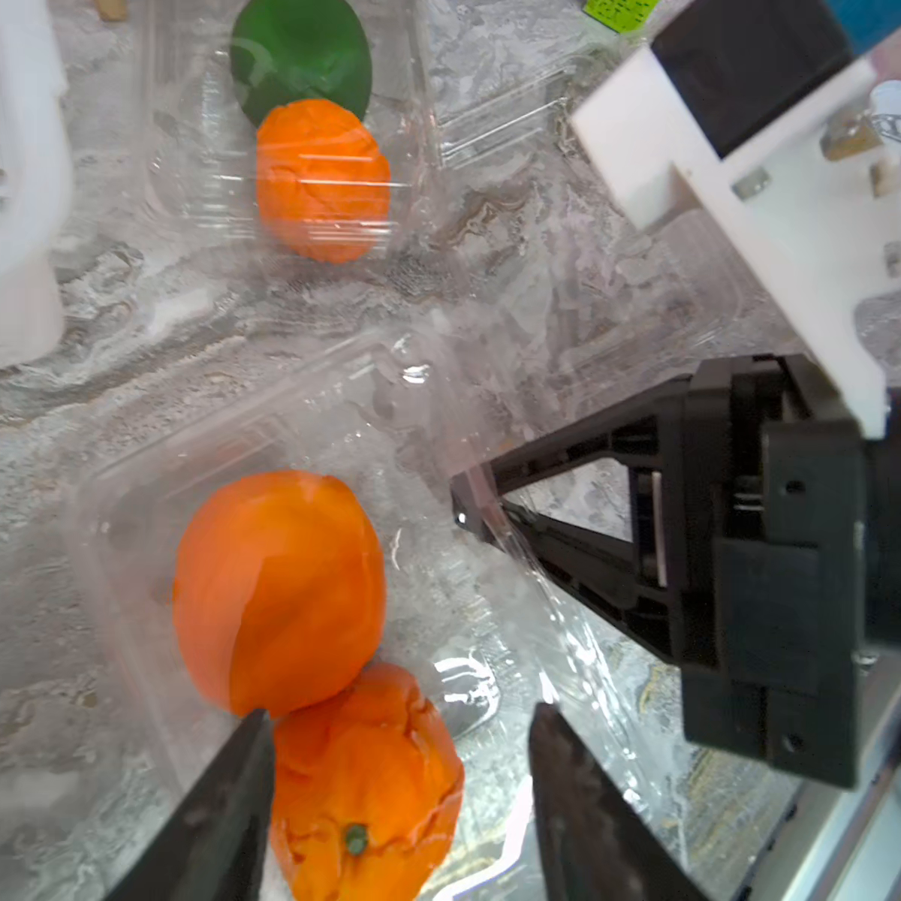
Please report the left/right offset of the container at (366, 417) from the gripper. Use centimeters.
1.9 cm left.
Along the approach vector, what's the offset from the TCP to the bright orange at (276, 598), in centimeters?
5.4 cm.
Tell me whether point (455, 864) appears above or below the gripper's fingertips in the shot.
Below.
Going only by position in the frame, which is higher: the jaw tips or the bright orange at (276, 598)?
The bright orange at (276, 598).
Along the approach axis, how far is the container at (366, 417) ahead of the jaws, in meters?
0.171 m.
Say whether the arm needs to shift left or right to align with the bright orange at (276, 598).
Left.
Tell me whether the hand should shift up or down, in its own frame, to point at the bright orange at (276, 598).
Down.
